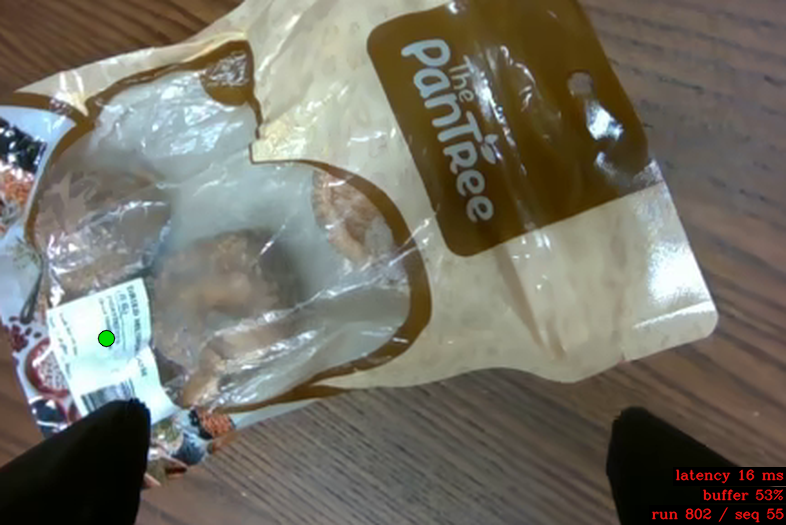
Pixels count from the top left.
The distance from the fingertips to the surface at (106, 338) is 13 centimeters.
